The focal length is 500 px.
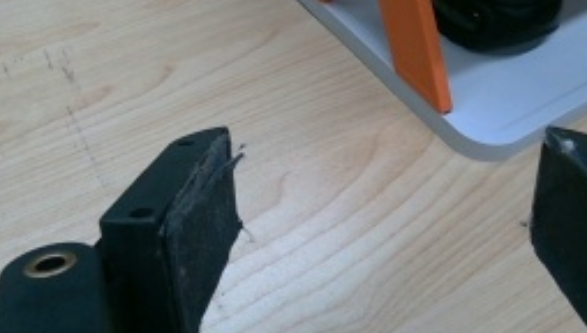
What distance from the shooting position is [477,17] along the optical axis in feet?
0.85

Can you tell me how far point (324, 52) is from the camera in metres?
0.29

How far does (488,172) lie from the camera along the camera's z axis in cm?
22.9

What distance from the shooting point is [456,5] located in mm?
267

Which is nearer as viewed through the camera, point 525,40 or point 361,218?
point 361,218

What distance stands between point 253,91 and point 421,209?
4.29 inches

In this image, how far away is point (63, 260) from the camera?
0.251 feet

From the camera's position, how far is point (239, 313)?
0.19m

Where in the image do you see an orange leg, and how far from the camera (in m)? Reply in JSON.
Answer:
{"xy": [405, 3], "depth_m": 0.228}

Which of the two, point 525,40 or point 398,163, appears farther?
point 525,40

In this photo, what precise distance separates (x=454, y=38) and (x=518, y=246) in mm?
127

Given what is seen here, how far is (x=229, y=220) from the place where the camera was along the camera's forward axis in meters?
0.11

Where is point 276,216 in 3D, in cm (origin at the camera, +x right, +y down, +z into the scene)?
(-0.7, 2.1, 21.6)

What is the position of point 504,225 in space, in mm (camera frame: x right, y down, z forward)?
(92, 26, 210)

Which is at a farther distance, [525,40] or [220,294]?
[525,40]

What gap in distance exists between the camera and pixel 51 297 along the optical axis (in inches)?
2.69

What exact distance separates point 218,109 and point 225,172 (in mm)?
156

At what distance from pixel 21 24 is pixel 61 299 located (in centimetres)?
28.6
